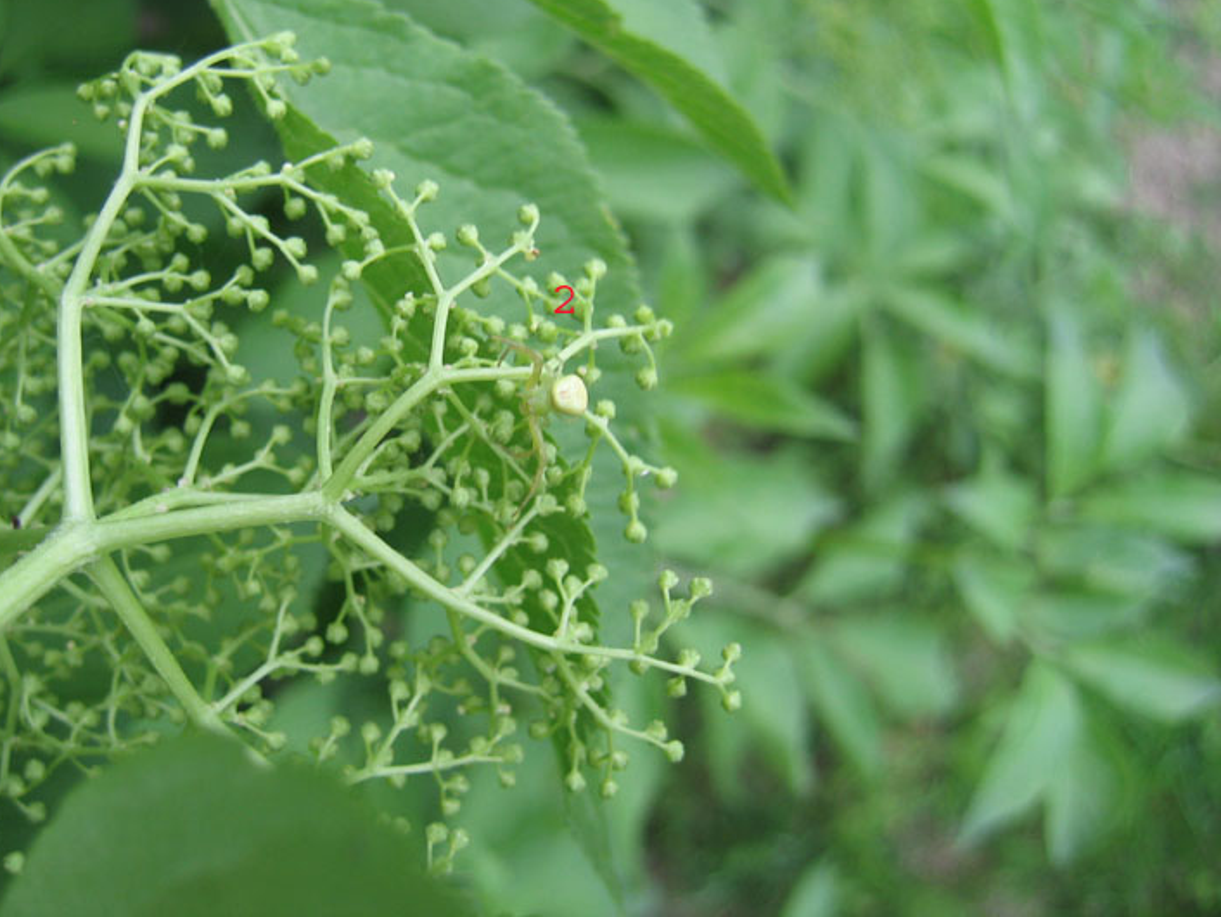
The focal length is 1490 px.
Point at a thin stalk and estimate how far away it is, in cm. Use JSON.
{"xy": [153, 642], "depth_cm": 16.2}
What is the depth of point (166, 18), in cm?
26.8
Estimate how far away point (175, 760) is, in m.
0.135
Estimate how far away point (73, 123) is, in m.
0.237
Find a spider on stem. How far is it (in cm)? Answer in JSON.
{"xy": [542, 405], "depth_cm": 17.0}
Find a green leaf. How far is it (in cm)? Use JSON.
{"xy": [445, 128], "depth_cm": 19.8}
